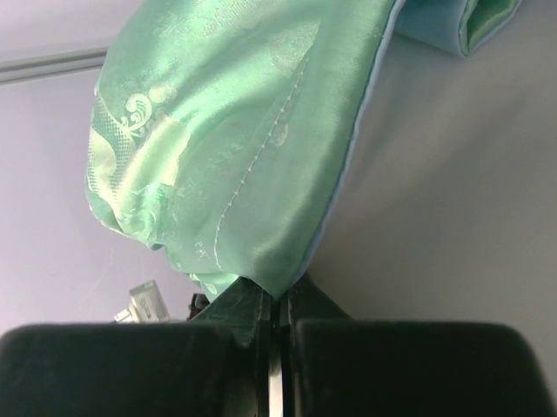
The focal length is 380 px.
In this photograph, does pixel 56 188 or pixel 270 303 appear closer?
pixel 270 303

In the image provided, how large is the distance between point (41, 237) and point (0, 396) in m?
0.809

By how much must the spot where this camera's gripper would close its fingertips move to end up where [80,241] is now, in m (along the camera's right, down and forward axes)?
(-0.389, 0.044, 0.593)

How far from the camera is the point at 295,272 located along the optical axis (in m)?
0.110

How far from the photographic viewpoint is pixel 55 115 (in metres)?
0.743

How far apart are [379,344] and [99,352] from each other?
0.025m

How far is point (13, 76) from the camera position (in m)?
0.708

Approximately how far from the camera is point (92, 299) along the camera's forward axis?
74.3 cm

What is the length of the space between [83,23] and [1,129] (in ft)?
0.821

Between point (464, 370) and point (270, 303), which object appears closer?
point (464, 370)

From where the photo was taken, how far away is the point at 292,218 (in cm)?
11.0

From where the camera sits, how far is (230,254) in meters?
0.116

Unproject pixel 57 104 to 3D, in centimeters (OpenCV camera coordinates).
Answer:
(-43.6, -20.5, 74.5)

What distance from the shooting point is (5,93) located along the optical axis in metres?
0.711

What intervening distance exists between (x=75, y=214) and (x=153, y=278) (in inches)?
7.85

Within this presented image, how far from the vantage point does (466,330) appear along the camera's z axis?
0.111 feet

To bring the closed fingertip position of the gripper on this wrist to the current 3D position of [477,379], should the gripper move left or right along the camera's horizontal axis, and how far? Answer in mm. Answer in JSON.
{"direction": "right", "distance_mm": 17}

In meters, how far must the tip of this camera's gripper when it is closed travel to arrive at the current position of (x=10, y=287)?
0.740

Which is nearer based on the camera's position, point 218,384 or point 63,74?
point 218,384

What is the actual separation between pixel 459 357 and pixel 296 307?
0.057 metres

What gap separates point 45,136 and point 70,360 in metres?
0.838

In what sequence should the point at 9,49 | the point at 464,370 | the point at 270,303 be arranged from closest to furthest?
the point at 464,370
the point at 270,303
the point at 9,49

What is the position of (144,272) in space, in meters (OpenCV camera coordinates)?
(-0.280, 0.133, 0.786)

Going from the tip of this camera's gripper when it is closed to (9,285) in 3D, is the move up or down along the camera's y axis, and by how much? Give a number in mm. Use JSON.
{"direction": "down", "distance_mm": 121}

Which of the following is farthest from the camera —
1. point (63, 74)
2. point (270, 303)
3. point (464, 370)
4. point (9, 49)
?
point (63, 74)

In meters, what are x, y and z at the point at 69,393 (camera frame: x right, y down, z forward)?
(-0.017, 0.015, 0.031)

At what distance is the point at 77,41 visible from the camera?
28.12 inches
